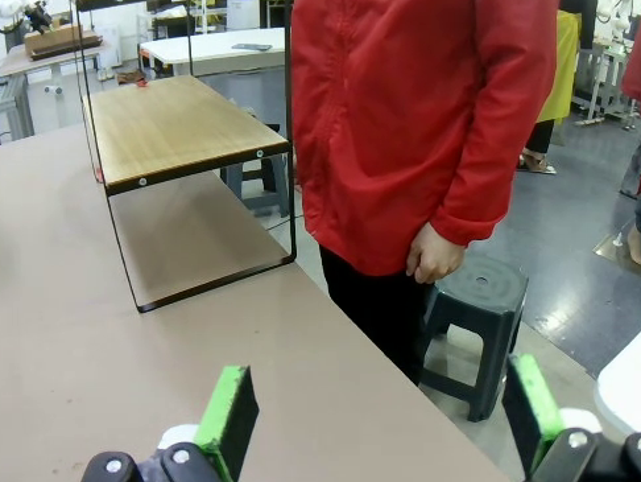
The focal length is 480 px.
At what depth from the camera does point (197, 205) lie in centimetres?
73.1

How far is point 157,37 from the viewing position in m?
4.765

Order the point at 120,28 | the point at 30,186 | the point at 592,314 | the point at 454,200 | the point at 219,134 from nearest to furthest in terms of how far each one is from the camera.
the point at 219,134 → the point at 454,200 → the point at 30,186 → the point at 592,314 → the point at 120,28

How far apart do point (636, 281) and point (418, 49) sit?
6.516 ft

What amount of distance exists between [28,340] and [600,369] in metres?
1.754

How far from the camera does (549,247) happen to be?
2.189 meters

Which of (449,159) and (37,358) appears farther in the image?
(449,159)

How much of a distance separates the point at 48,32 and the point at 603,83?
4.950 meters

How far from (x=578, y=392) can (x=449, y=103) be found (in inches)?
50.90

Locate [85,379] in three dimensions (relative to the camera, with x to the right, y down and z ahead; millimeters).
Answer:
(-241, 139, 429)

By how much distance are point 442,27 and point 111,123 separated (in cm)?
45.9

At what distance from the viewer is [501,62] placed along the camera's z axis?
1.805 feet

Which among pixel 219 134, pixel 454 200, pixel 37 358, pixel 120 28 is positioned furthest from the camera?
pixel 120 28

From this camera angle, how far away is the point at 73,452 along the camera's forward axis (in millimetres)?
357

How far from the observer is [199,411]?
408mm

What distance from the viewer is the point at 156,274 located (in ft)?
1.903

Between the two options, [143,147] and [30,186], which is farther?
[30,186]

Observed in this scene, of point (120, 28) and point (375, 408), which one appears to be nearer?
point (375, 408)

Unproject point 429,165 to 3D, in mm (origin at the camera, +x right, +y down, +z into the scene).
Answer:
(154, -107, 658)

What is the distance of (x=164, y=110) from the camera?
2.071 feet

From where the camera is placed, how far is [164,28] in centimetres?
468.9

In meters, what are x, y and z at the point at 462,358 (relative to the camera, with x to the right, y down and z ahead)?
(0.474, 0.399, 1.522)

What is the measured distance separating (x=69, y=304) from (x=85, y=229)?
18.0cm
